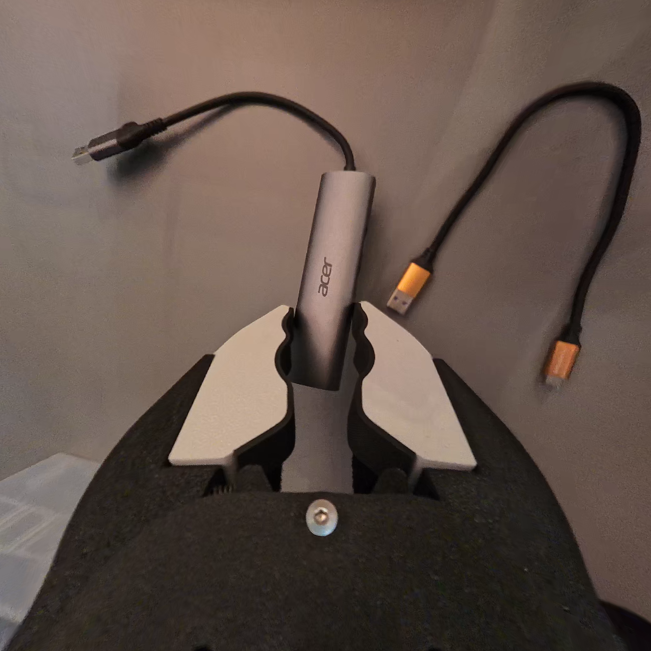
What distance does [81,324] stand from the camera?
0.694 ft

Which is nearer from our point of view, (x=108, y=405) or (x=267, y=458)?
(x=267, y=458)

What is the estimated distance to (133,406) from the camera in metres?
0.220

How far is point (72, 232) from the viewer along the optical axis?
19.7cm

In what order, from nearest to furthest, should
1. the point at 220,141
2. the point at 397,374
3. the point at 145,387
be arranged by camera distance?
1. the point at 397,374
2. the point at 220,141
3. the point at 145,387

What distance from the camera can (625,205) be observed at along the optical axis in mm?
142

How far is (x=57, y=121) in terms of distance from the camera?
0.183m

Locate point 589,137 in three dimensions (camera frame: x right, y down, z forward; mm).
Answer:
(139, -98, 143)

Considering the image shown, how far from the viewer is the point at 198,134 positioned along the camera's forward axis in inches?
6.76

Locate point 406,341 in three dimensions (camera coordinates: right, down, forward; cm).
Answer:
(3.0, 0.6, 10.1)

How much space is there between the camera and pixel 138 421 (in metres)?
0.070

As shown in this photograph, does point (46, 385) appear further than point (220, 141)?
Yes

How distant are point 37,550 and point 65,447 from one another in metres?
0.104

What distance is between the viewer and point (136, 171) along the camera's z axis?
18.2 cm

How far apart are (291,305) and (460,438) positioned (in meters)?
0.136

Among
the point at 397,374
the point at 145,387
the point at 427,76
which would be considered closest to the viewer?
the point at 397,374

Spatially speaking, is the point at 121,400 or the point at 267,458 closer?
the point at 267,458

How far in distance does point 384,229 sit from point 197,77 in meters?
0.145

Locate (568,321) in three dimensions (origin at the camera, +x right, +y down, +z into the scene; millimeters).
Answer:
(144, -2, 161)

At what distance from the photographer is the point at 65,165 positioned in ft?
0.617

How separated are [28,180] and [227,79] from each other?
0.162m

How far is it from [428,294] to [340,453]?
0.422 ft

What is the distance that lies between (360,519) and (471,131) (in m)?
0.189
